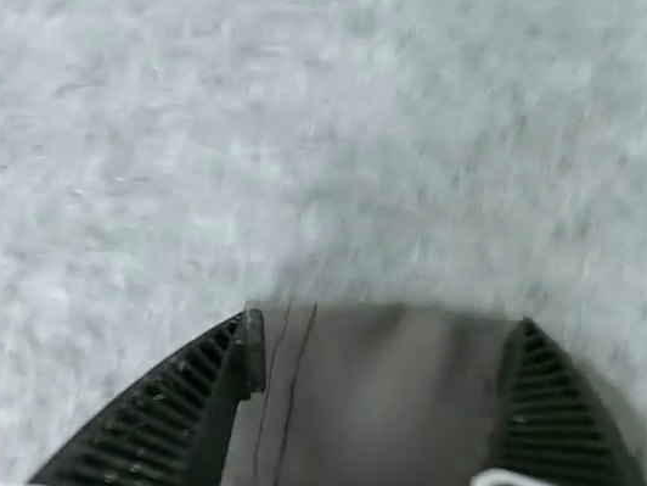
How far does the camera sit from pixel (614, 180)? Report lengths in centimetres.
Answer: 17.6
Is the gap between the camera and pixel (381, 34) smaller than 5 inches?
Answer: Nope
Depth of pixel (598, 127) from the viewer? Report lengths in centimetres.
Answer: 17.3
